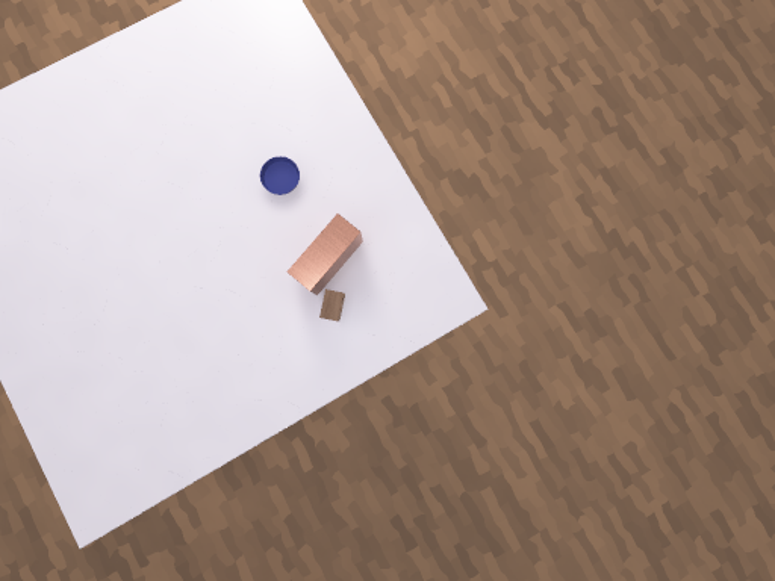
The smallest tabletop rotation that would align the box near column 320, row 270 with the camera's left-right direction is 51°.
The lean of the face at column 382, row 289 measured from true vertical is 90°.
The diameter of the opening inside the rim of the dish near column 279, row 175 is 95 millimeters.
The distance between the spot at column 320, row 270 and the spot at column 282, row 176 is 297 millimeters.
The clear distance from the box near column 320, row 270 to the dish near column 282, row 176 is 148 millimeters.
